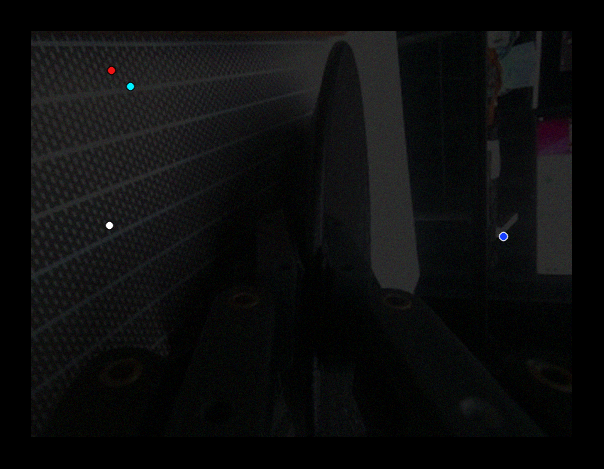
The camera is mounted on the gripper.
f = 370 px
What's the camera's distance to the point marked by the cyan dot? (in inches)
4.2 inches
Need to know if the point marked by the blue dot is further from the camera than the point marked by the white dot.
yes
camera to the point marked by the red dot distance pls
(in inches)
4.0 inches
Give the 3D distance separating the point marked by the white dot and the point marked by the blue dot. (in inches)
67.3 inches
